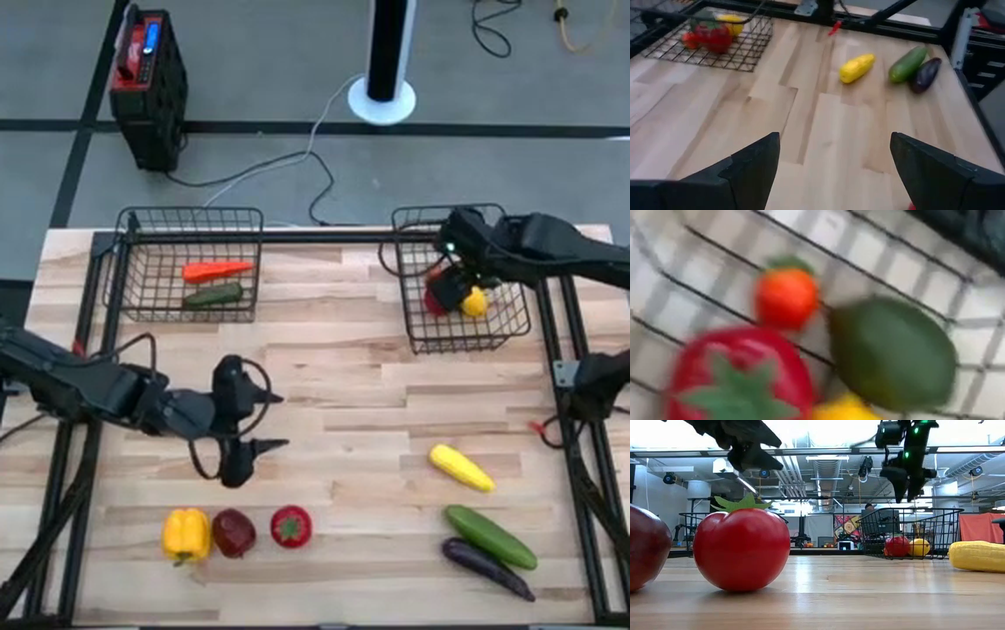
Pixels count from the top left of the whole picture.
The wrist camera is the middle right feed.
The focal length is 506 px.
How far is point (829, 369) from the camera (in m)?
0.281
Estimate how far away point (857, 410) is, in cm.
24.1
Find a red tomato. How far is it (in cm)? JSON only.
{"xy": [740, 399], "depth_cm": 20.3}
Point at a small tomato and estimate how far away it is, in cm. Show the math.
Position in the image: (786, 294)
Opposite edges: (755, 294), (819, 294)
Apparent size = 819 − 755 = 64 px
Real size ≈ 3.2 cm
Depth = focal length × real size / apparent size = 506 × 3.2 / 64 = 25.3 cm
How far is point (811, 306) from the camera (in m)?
0.255
